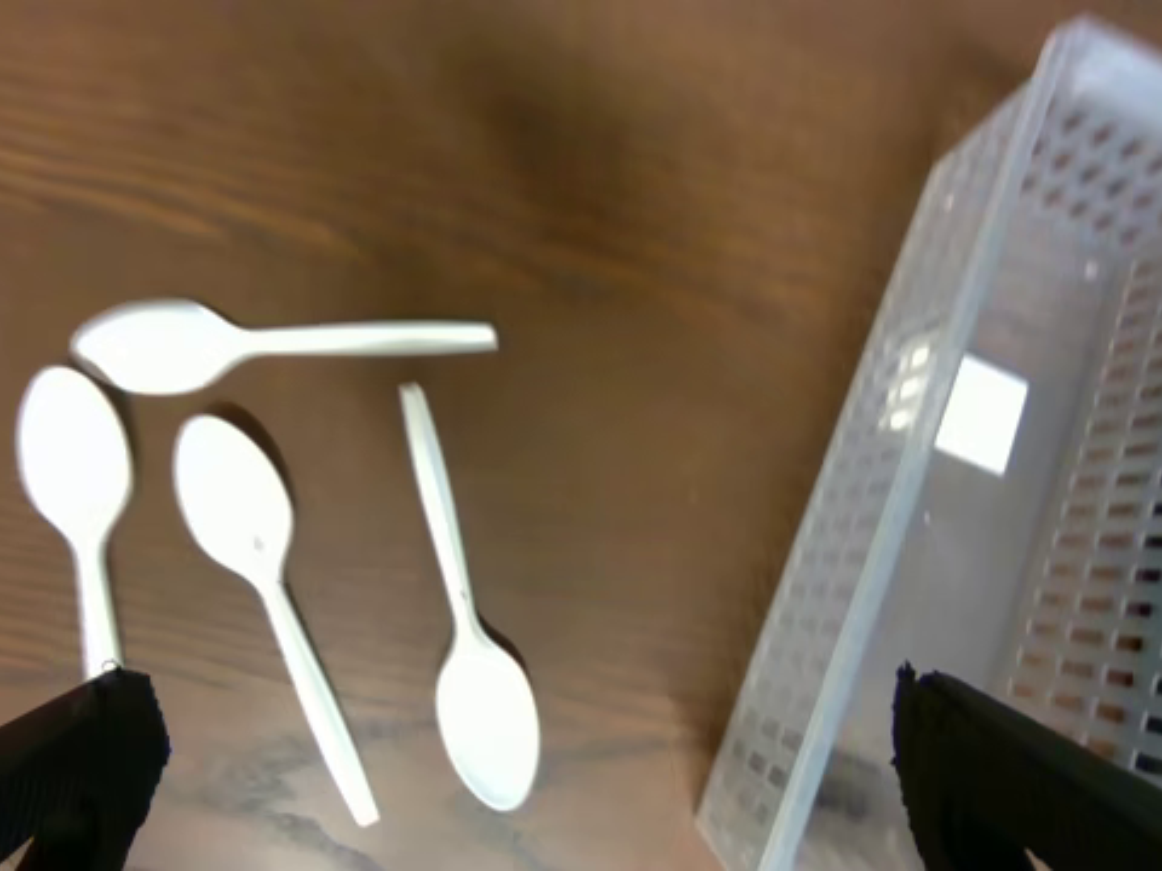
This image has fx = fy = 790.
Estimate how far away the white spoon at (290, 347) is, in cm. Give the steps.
Actual size ≈ 17.0 cm
Endpoints: (73, 347), (495, 347)
Size in pixels = 495 − 73 = 422 px
Depth = focal length × actual size ÷ size in pixels = 790 × 17.0 ÷ 422 = 31.8 cm
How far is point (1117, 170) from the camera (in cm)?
31.9
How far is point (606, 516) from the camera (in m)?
0.331
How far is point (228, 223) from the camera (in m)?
0.329
